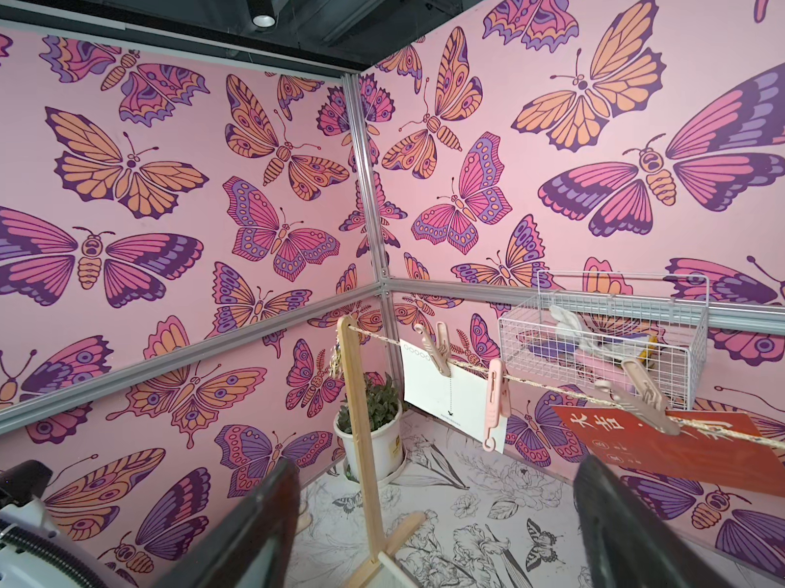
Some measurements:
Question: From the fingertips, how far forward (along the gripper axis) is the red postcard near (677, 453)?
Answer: roughly 10.6 cm

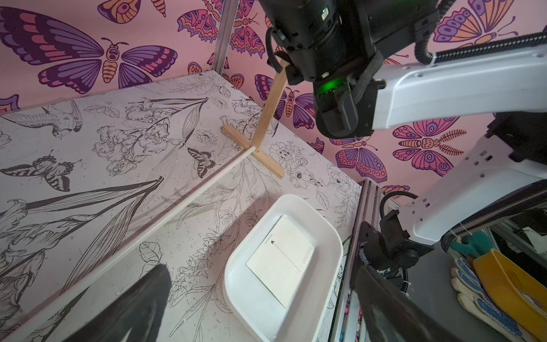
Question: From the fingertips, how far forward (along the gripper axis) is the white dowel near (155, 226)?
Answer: roughly 18.9 cm

